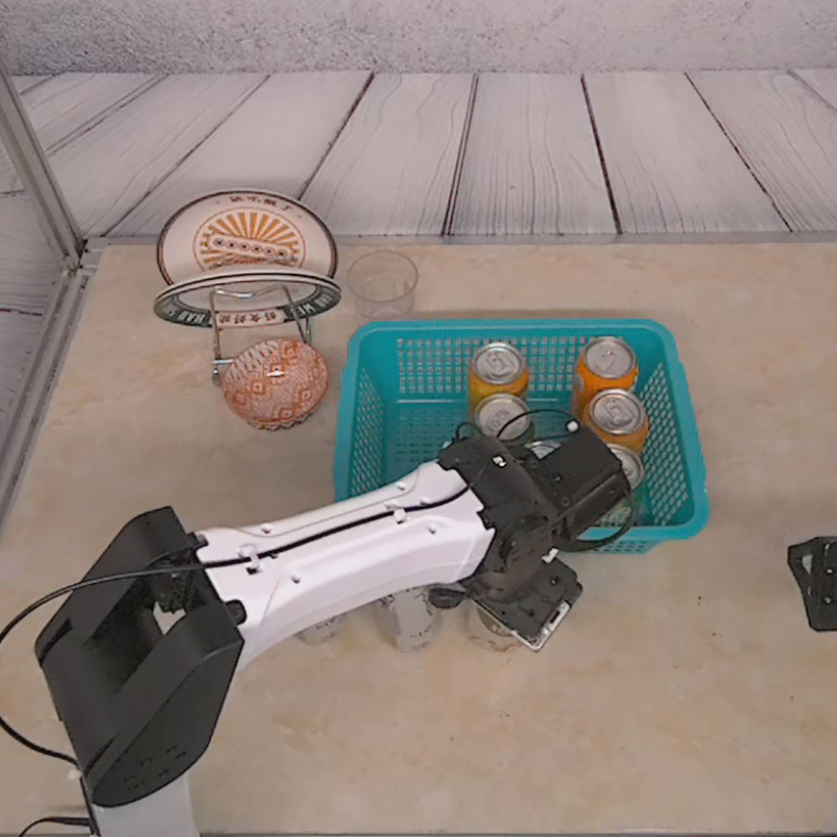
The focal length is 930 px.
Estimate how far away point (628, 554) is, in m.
0.929
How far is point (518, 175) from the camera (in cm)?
118.6
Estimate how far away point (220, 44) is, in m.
1.054
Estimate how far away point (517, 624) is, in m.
0.735
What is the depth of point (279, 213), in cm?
102.2
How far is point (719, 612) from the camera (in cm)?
90.9
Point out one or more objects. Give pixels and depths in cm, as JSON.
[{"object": "clear drinking glass", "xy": [383, 281], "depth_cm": 113.5}, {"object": "upright plate with sunburst", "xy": [227, 229], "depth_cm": 103.1}, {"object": "green rimmed flat plate", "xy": [231, 298], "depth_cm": 100.9}, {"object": "metal wire plate rack", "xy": [212, 307], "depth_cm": 102.1}, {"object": "orange patterned bowl", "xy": [275, 385], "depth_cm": 107.5}]
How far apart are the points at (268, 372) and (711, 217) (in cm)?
62.1
